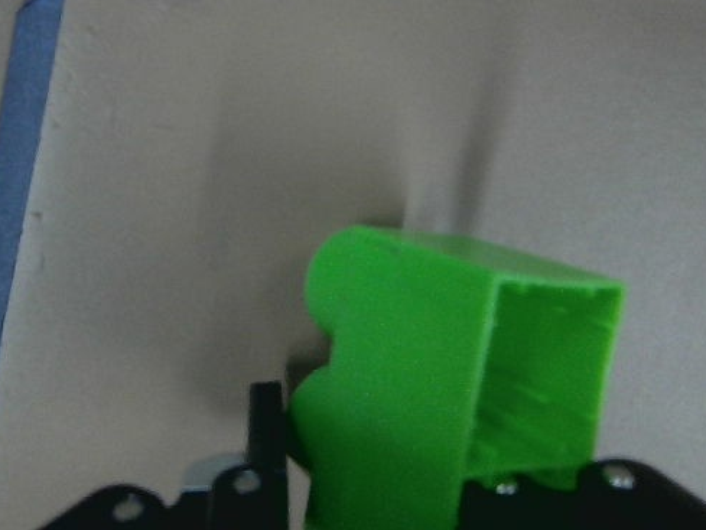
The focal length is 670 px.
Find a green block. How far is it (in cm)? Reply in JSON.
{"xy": [467, 371], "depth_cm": 10.7}
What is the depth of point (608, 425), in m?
0.169
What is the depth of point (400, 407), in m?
0.117
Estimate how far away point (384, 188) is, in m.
0.160
